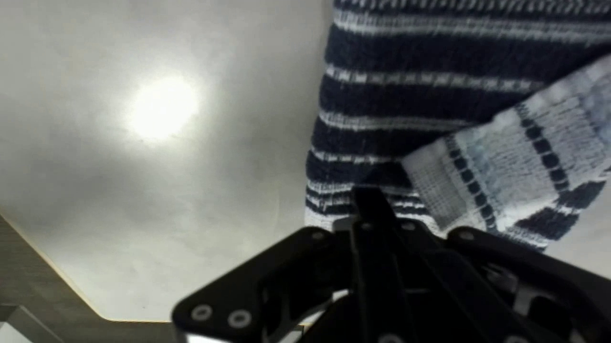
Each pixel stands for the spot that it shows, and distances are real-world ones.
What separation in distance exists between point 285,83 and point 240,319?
0.339 feet

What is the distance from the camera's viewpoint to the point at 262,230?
0.724 feet

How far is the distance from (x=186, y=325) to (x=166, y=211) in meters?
0.147

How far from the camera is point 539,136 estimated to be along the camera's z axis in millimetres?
128

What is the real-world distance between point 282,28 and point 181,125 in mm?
72

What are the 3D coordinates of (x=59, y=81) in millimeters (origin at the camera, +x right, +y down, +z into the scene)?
(-116, -43, 165)

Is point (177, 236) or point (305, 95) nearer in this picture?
point (305, 95)

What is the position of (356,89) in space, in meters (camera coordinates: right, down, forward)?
(0.019, -0.032, 0.133)

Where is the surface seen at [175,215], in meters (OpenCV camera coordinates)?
(-0.081, 0.026, 0.217)

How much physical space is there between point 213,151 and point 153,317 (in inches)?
8.00

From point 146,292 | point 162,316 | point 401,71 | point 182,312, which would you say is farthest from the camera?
point 162,316

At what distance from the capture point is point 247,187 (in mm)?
198

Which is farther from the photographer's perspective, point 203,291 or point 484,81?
point 484,81

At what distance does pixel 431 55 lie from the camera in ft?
0.403

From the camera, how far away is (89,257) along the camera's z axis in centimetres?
25.4

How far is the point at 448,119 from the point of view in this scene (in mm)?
140

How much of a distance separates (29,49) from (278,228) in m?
0.152

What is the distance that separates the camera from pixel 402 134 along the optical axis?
0.147 meters

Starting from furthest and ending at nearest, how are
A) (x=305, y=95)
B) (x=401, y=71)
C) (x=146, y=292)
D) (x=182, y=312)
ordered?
(x=146, y=292)
(x=305, y=95)
(x=401, y=71)
(x=182, y=312)

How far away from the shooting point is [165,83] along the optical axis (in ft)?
0.528

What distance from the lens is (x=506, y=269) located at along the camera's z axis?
107mm

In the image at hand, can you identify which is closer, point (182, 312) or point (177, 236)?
point (182, 312)

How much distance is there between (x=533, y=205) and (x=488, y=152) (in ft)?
0.089
